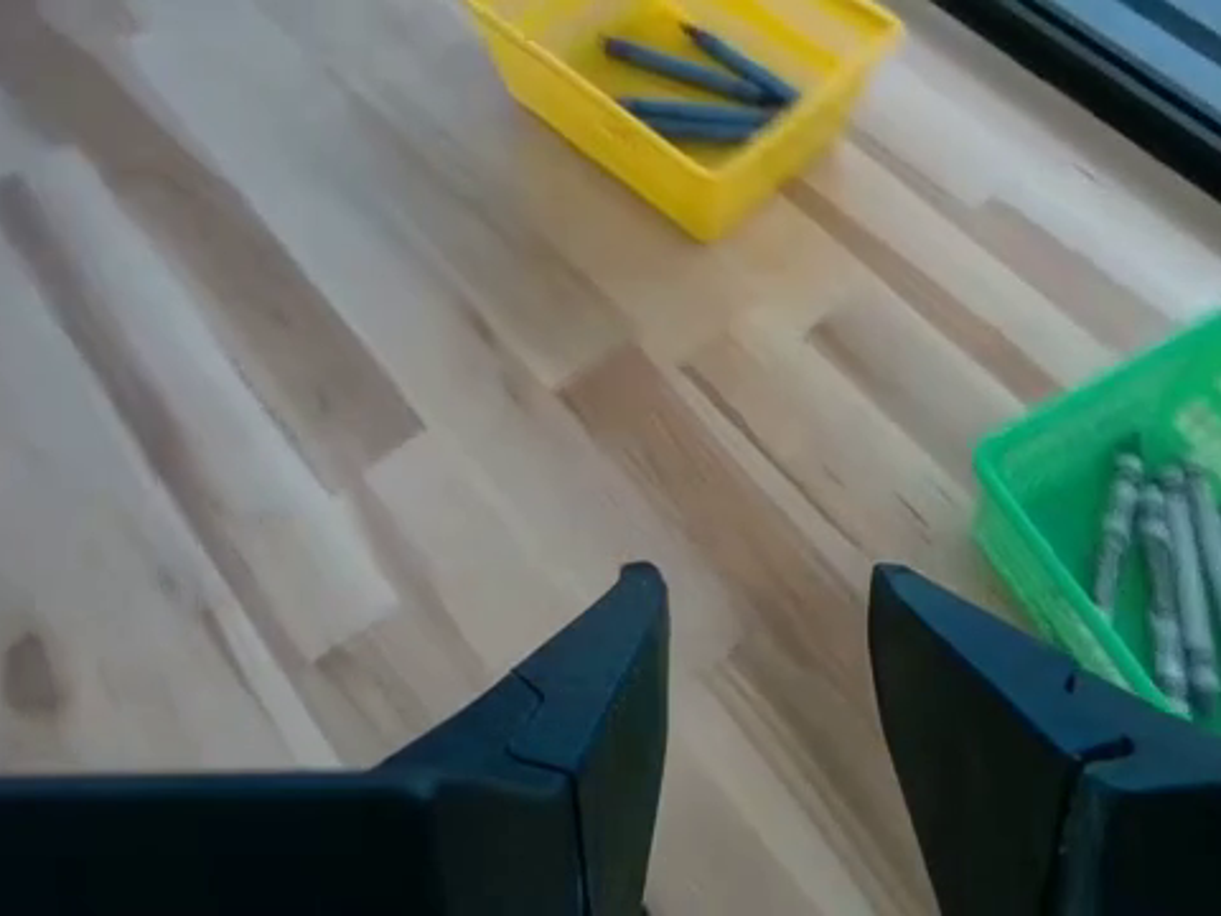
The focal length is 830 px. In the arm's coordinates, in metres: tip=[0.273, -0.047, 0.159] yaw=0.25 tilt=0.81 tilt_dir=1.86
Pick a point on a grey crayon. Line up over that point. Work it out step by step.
Grey crayon: pixel (639, 54)
Spot straight below the gripper: (760, 751)
Offset right in the image ≈ -0.048 m
Offset up in the image ≈ 0.306 m
Image right, in the arm's axes = (cos(yaw), sin(yaw)) = (cos(0.25), sin(0.25)) = (0.969, 0.247)
Image up, in the arm's axes = (-sin(yaw), cos(yaw)) = (-0.247, 0.969)
Move = offset right · image right + offset up · image up = -0.048 · (0.969, 0.247) + 0.306 · (-0.247, 0.969) = (-0.122, 0.285) m
Target = tip + move = (0.273, -0.047) + (-0.122, 0.285) = (0.151, 0.238) m
Length of the move = √((-0.122)² + 0.285²) = 0.310 m
Lined up before the move (within 0.02 m)? 0.310 ≥ 0.02, so no
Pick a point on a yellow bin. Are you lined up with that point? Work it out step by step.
Yellow bin: pixel (815, 39)
Spot straight below the gripper: (760, 751)
Offset right in the image ≈ 0.031 m
Offset up in the image ≈ 0.282 m
Image right, in the arm's axes = (cos(yaw), sin(yaw)) = (cos(0.25), sin(0.25)) = (0.969, 0.247)
Image up, in the arm's axes = (-sin(yaw), cos(yaw)) = (-0.247, 0.969)
Move = offset right · image right + offset up · image up = 0.031 · (0.969, 0.247) + 0.282 · (-0.247, 0.969) = (-0.040, 0.281) m
Target = tip + move = (0.273, -0.047) + (-0.040, 0.281) = (0.233, 0.234) m
Length of the move = √((-0.040)² + 0.281²) = 0.284 m
Lined up (within 0.02 m)? 0.284 ≥ 0.02, so no
